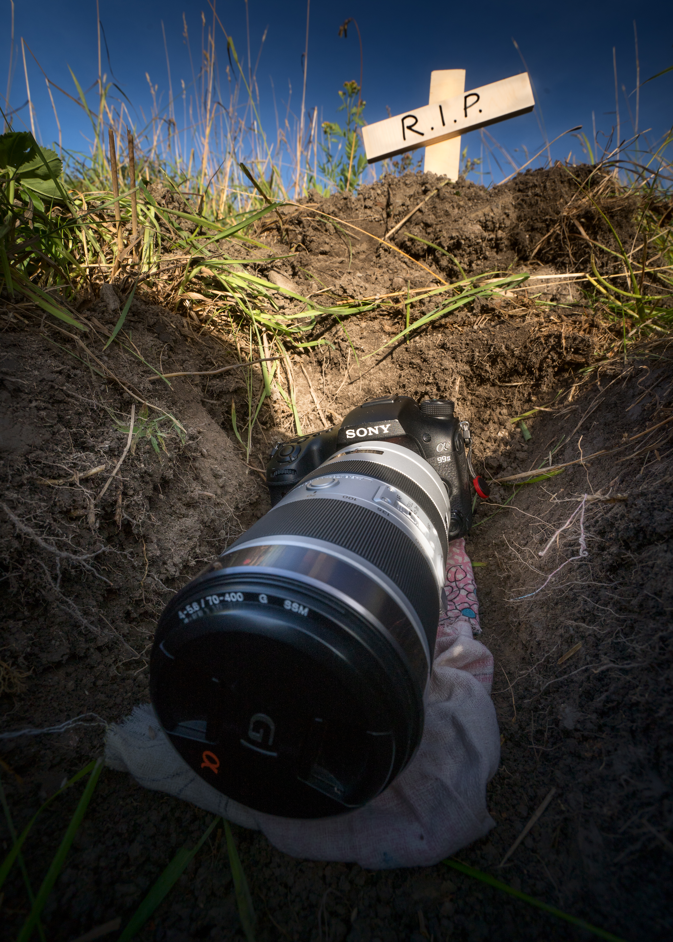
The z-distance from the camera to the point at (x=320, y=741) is 20 cm.
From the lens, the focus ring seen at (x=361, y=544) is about 22 cm away.
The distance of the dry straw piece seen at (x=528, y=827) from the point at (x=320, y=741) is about 10 cm.
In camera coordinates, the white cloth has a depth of 24 cm.
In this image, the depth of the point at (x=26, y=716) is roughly 24 cm.
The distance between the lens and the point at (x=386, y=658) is 19 cm.
